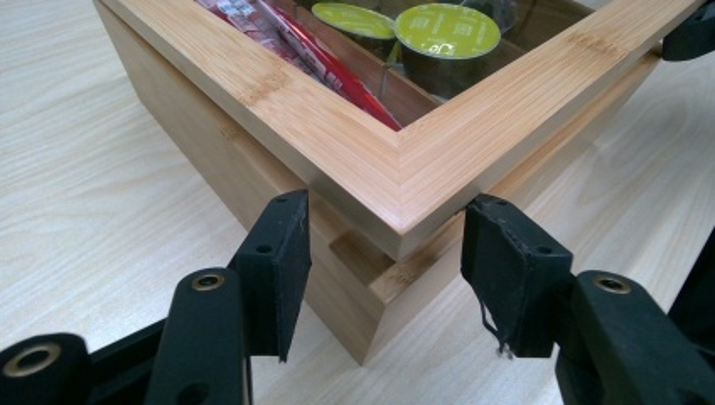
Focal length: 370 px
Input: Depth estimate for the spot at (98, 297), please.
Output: Close to 6.7 in.
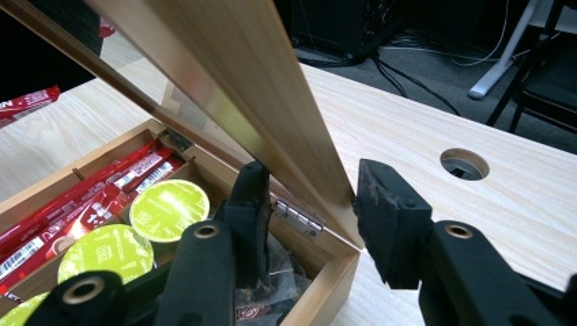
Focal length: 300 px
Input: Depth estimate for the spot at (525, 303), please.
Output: Close to 1.9 in.
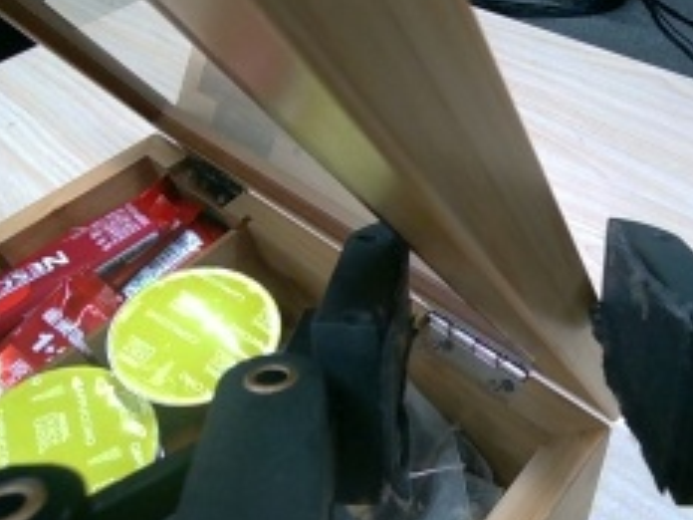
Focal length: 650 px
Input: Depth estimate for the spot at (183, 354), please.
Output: Close to 8.5 in.
